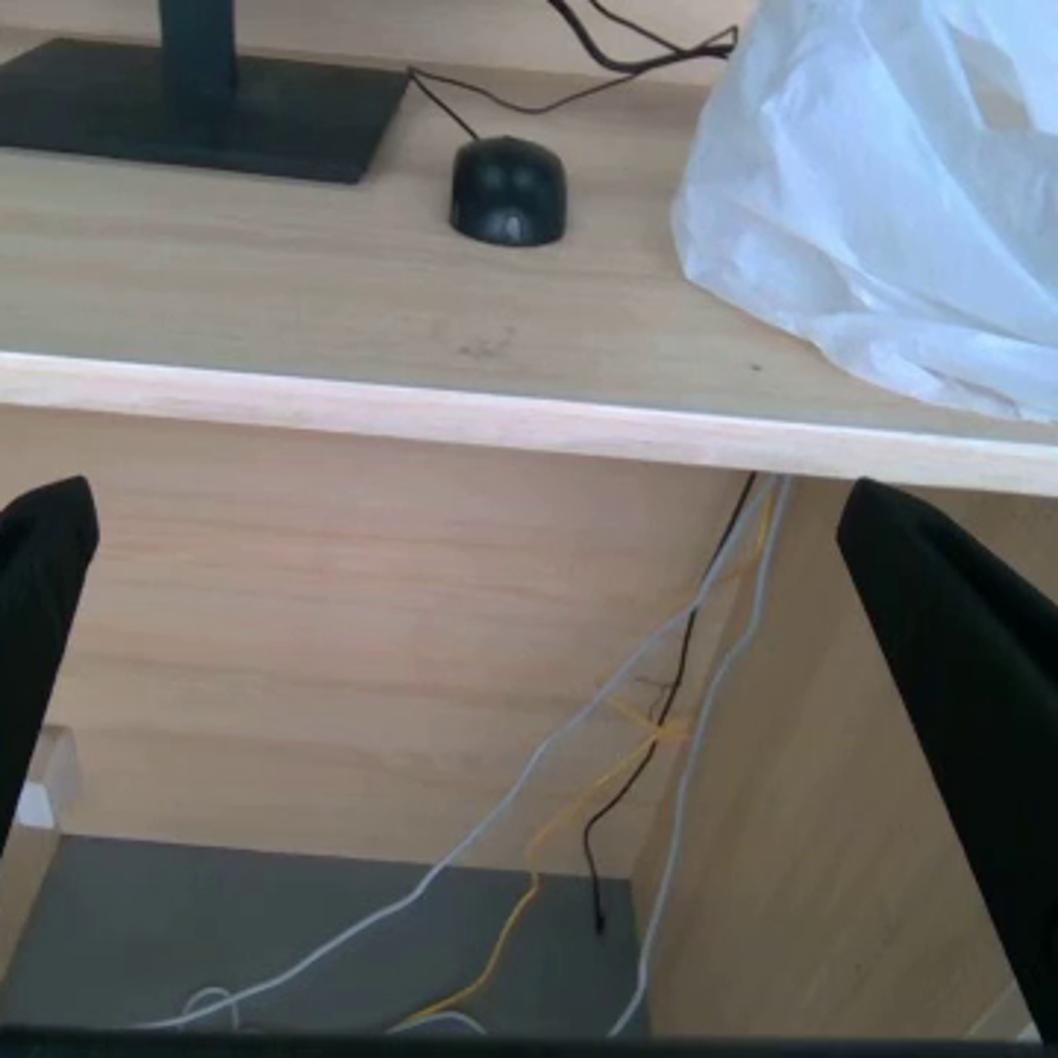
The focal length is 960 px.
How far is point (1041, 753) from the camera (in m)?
0.088
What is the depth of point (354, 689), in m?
0.982
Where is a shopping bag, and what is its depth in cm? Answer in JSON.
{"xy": [994, 207], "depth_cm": 28.5}
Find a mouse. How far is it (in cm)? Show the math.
Location: (506, 192)
Edge pixels: (451, 192), (565, 192)
Size in pixels = 565 − 451 = 114 px
Physical size ≈ 4.8 cm
Distance from the camera = focal length × physical size ÷ size in pixels = 960 × 4.8 ÷ 114 = 40.4 cm
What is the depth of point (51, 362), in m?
0.297
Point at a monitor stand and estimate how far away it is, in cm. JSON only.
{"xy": [171, 104], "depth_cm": 48.5}
